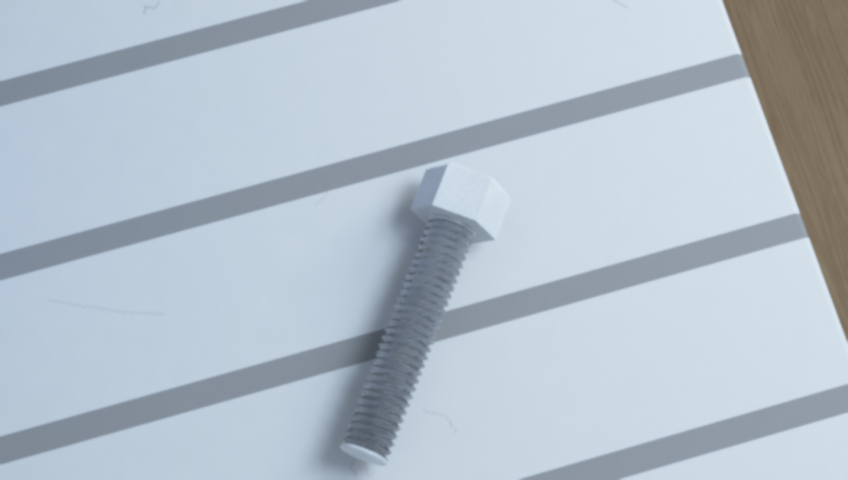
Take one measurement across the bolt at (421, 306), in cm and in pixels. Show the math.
Actual size: about 9.6 cm
Opposite edges: (363, 460), (473, 170)
Size in pixels = sqrt((473 - 363)^2 + (460 - 170)^2) = 310 px
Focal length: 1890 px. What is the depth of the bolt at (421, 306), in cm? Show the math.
Distance from the camera = focal length * actual size / size in pixels = 1890 * 9.6 / 310 = 58.5 cm
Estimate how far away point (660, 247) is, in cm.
61.0
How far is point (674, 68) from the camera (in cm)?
62.8
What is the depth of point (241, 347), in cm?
59.9
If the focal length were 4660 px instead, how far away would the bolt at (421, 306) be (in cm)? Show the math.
Distance from the camera = focal length * actual size / size in pixels = 4660 * 9.6 / 310 = 144.3 cm
